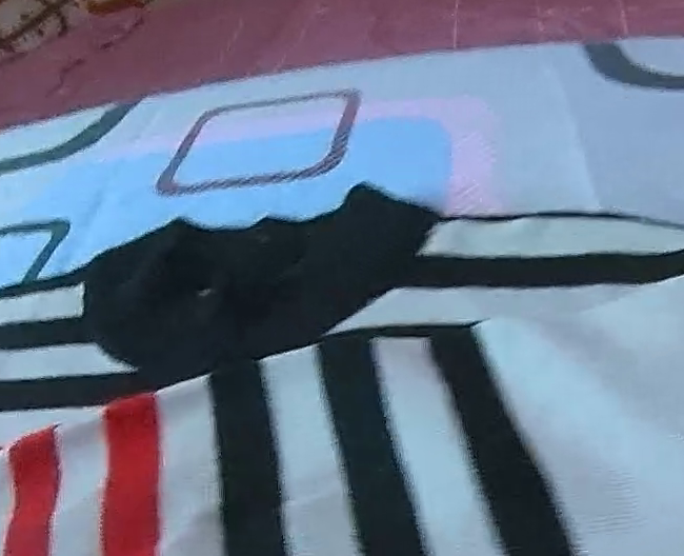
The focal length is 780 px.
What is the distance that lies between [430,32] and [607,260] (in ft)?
3.430

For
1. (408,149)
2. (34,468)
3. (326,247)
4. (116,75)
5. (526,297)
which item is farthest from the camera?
(116,75)

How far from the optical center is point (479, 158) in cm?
37.7

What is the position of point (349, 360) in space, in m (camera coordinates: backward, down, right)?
(-0.255, 0.027, 0.003)

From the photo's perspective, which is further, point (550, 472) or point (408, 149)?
point (408, 149)

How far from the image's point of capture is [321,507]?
0.214 meters

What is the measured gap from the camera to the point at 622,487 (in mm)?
198

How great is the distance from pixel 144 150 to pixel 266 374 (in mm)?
261

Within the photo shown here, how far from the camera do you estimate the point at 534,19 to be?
123.3 centimetres

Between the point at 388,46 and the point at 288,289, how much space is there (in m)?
0.998

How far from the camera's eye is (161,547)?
0.211 m

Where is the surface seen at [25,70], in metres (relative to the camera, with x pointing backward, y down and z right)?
(-1.704, -0.504, -0.742)

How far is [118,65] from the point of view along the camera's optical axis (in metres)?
1.636

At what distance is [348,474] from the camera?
22.0 cm

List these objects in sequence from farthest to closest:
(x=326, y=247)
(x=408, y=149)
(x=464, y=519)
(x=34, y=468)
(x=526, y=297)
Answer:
(x=408, y=149), (x=326, y=247), (x=526, y=297), (x=34, y=468), (x=464, y=519)

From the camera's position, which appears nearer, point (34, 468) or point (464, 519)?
point (464, 519)

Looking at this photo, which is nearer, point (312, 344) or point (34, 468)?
point (34, 468)

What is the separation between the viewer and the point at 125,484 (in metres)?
0.229

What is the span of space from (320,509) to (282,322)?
0.096 metres

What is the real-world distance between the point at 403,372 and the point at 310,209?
141 mm

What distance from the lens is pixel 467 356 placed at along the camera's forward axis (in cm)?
24.9

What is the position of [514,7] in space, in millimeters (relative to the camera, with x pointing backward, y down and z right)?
(-1300, -480, 290)

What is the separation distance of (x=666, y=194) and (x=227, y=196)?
0.213 metres
